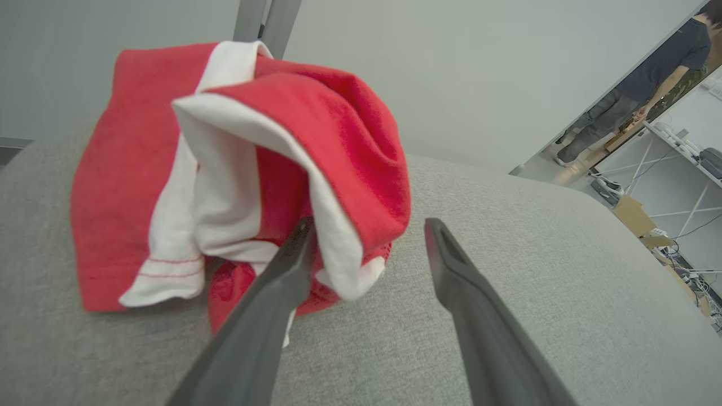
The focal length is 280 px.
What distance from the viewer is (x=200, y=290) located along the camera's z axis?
0.10m

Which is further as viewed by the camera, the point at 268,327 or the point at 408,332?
the point at 408,332

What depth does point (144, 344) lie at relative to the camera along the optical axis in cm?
10.8

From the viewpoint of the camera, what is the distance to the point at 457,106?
2.171ft

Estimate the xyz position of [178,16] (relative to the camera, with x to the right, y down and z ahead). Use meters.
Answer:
(-0.240, -0.246, 0.353)

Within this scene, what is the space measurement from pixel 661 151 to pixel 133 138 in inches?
146.64

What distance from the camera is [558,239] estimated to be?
36.5cm

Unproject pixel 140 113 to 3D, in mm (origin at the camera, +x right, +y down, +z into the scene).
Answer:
(-102, -41, 125)

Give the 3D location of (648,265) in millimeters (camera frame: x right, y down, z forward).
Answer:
(534, 118, 489)

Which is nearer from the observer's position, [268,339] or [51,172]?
[268,339]

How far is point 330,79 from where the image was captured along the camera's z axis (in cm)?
10.0

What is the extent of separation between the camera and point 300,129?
0.244 ft

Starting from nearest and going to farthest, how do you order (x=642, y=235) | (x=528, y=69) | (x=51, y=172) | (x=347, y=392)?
(x=347, y=392) < (x=51, y=172) < (x=528, y=69) < (x=642, y=235)

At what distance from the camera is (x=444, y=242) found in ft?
0.30

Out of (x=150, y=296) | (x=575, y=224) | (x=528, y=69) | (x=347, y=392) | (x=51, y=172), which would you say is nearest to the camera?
(x=150, y=296)

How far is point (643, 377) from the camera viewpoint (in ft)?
0.78

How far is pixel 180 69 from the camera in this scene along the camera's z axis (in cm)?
13.0

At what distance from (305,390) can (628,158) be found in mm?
3671

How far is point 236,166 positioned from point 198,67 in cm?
7.6

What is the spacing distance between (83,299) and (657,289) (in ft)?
2.25

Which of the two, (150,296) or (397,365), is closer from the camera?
(150,296)

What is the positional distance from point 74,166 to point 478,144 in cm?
85.1

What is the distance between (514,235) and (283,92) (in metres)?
0.31
